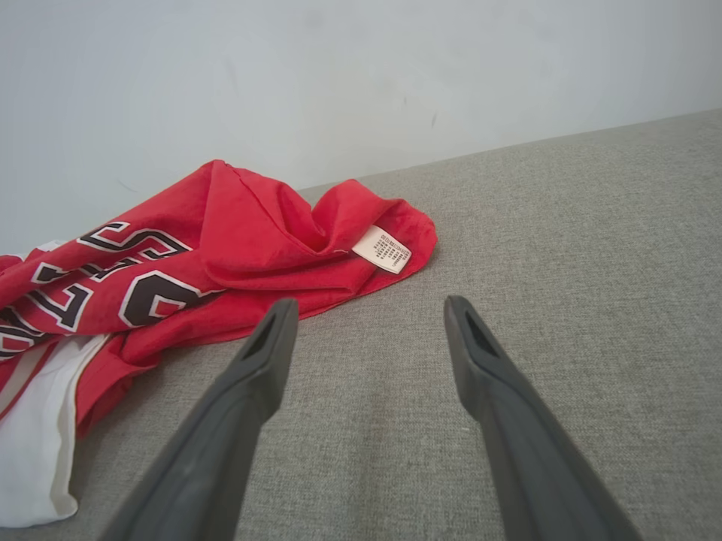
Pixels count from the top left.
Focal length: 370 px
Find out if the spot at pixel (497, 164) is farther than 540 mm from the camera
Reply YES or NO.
NO

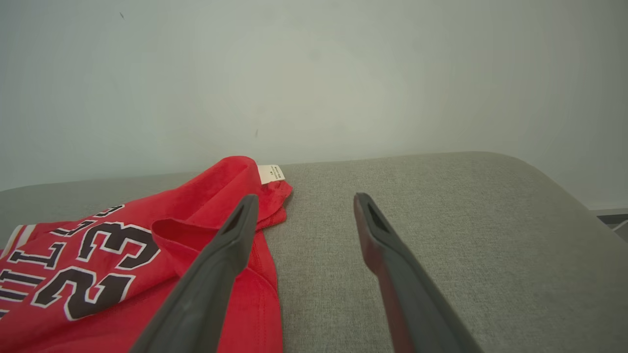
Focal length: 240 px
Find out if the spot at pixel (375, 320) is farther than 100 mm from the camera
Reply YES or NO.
YES

